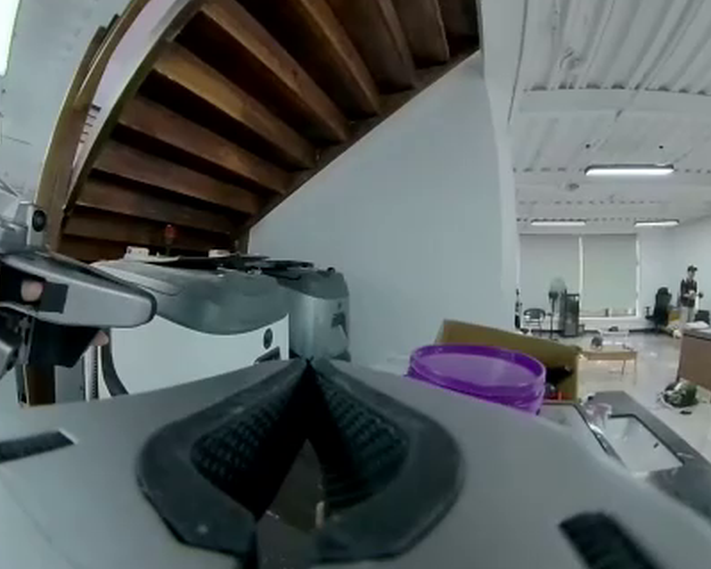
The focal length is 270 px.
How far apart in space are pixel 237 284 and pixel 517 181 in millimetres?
3940

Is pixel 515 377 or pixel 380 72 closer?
pixel 515 377

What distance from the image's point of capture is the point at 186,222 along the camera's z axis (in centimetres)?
150.3

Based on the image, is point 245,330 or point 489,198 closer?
point 245,330

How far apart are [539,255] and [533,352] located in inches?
190.36

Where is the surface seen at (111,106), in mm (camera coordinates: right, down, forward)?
(-921, -638, 612)

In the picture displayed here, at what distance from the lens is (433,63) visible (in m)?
1.30

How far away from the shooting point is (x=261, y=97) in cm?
105.6

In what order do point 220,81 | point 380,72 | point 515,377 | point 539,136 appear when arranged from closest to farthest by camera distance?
point 515,377, point 220,81, point 380,72, point 539,136

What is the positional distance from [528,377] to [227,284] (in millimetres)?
596

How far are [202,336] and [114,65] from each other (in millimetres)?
1481

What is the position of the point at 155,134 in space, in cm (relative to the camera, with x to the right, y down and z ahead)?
(-86.0, -62.0, 83.9)

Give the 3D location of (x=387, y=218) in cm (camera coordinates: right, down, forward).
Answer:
(19.6, -38.6, 156.1)

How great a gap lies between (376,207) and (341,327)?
2.398 ft

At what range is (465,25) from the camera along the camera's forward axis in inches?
42.96

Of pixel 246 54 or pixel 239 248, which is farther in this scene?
pixel 239 248

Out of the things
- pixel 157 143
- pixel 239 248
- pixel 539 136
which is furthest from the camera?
pixel 539 136

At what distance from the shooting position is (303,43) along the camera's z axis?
34.28 inches

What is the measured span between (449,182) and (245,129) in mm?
1177

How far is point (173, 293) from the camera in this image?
49.6 cm

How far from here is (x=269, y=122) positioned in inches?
46.94

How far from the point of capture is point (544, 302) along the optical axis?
4855 mm

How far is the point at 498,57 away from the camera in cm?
114.6
